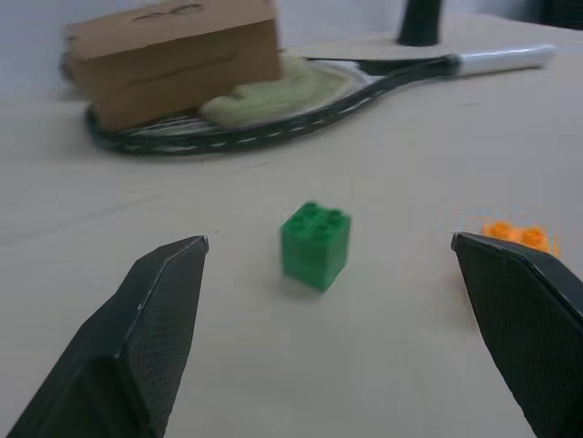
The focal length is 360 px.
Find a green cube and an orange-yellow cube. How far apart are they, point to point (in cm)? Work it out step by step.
Green cube: pixel (315, 245), depth ≈ 18.9 cm
Orange-yellow cube: pixel (518, 234), depth ≈ 18.6 cm
Difference in the image plane ≈ 10.6 cm
Depth difference = 18.9 - 18.6 = 0.3 cm
Total distance = sqrt(difference in the image plane^2 + depth difference^2) = sqrt(10.6^2 + 0.3^2) = 10.6 cm
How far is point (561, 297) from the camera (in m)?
0.063
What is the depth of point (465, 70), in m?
0.470
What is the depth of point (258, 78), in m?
0.408
